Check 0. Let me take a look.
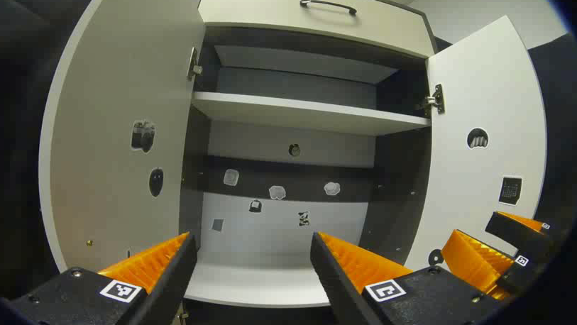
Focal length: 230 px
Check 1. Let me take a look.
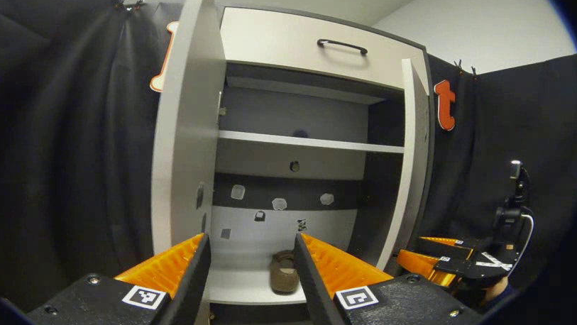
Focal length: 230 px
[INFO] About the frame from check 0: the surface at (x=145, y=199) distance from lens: 5.8 in
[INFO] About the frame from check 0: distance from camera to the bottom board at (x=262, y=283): 13.8 in
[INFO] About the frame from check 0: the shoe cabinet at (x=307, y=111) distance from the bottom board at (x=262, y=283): 13.1 in
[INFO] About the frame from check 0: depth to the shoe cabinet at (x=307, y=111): 11.0 in
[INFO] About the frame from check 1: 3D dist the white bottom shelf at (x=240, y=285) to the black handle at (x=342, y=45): 27.4 in
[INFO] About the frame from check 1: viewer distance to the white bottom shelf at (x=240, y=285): 20.5 in
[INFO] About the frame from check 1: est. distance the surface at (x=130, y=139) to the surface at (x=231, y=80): 14.8 in
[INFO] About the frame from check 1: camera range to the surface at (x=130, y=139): 22.1 in
